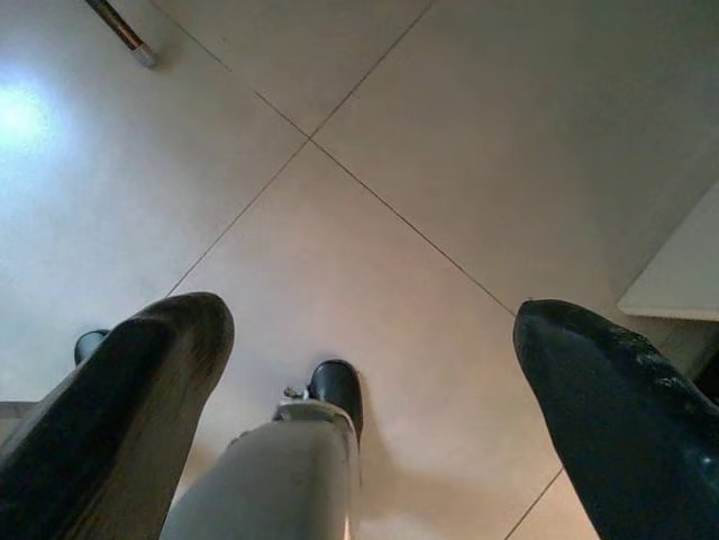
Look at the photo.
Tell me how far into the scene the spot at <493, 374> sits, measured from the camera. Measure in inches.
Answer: About 24.2 in.
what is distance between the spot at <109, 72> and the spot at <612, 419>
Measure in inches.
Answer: About 29.2 in.
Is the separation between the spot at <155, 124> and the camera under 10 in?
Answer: No.
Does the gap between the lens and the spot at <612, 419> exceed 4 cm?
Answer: Yes.
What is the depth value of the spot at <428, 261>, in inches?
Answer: About 24.3 in.
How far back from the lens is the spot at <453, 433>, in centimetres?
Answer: About 61.1 cm.
